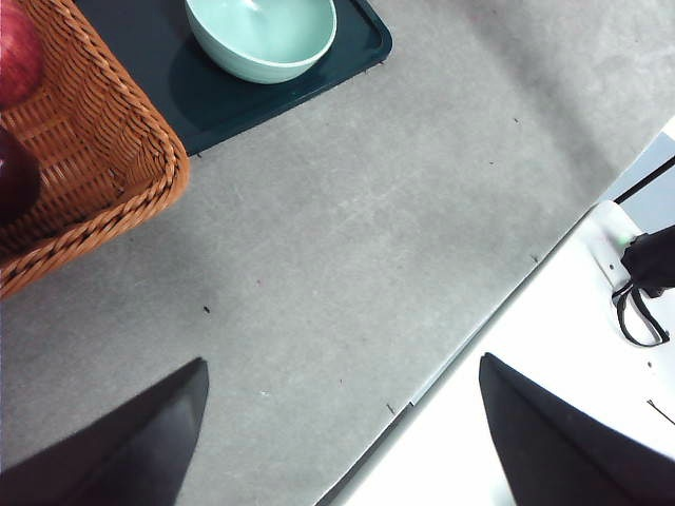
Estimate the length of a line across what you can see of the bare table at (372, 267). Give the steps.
Actual span: about 25.2 cm
Edges: (257, 127), (447, 358)
Span in the image = sqrt((447 - 257)^2 + (358 - 127)^2) = 299 px
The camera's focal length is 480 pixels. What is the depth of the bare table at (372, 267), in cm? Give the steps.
Distance from the camera = focal length * actual span / span in the image = 480 * 25.2 / 299 = 40.5 cm
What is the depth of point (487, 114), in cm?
51.4
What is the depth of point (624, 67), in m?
0.64
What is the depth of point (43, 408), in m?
0.29
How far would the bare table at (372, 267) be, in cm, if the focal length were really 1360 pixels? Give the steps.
Distance from the camera = focal length * actual span / span in the image = 1360 * 25.2 / 299 = 114.6 cm
